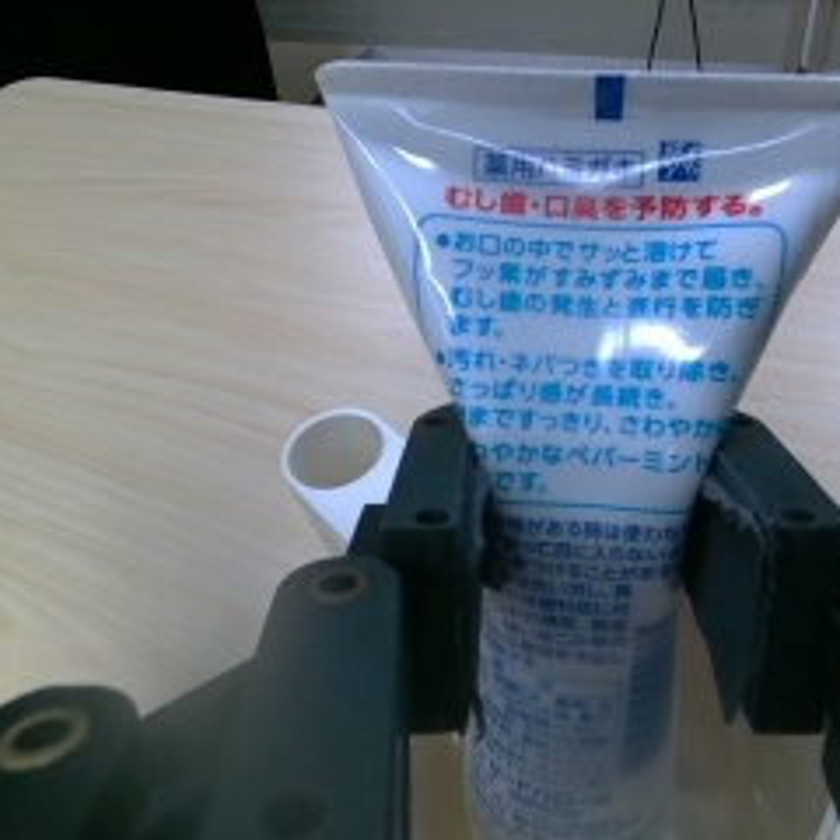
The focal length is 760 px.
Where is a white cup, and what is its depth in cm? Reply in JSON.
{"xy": [341, 453], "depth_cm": 15.8}
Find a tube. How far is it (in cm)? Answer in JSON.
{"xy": [603, 208], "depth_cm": 8.6}
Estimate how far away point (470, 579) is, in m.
0.077
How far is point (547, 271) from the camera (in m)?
0.087
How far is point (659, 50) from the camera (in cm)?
134.3
